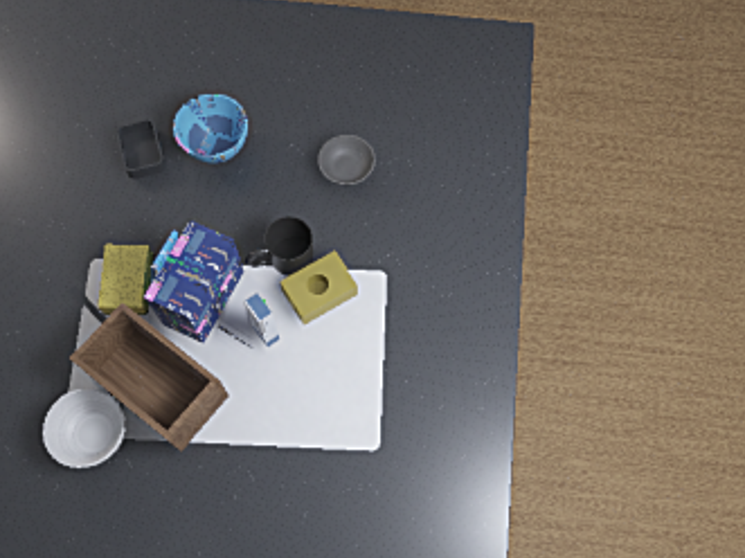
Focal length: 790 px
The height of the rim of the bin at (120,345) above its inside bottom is 7.7 cm.
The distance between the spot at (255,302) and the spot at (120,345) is 23.4 cm.
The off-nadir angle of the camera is 23°.
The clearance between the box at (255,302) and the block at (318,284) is 4.1 cm.
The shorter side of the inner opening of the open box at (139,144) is 5.4 cm.
